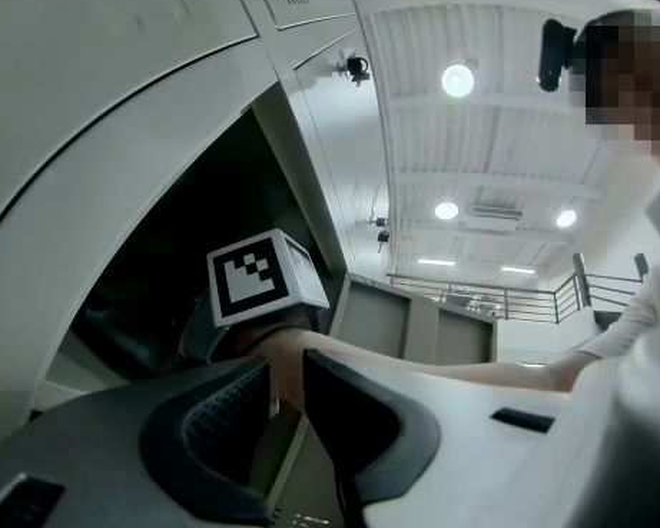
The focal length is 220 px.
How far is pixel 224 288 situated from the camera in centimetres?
14.5

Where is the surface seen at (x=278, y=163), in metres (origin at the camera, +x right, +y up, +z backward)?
(-0.040, 0.082, -0.162)

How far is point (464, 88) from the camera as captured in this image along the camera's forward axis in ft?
8.129

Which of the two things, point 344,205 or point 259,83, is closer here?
point 259,83

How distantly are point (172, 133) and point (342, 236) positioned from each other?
227 millimetres

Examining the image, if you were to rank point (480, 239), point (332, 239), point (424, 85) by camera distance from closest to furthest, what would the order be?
point (332, 239), point (424, 85), point (480, 239)

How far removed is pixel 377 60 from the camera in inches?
100.23

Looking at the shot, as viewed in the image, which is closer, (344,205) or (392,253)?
(344,205)

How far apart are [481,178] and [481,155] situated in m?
0.432

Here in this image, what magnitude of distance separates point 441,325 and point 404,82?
4114mm

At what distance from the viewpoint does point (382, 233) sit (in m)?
0.433

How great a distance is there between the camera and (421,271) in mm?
5840

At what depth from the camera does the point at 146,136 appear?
0.048 metres

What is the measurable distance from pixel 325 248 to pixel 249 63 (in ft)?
0.668

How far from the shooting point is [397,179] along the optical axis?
4366mm

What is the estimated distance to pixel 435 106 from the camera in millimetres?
3049

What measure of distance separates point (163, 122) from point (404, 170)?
492.3cm

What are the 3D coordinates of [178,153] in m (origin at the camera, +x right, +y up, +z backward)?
(-0.054, 0.041, -0.061)

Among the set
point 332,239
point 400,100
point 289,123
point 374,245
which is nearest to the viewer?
point 289,123

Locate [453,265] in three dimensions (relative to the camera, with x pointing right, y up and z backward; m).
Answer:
(3.393, -0.065, -5.756)

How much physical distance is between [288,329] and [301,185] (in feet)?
0.409

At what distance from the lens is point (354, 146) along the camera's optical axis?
29.1cm
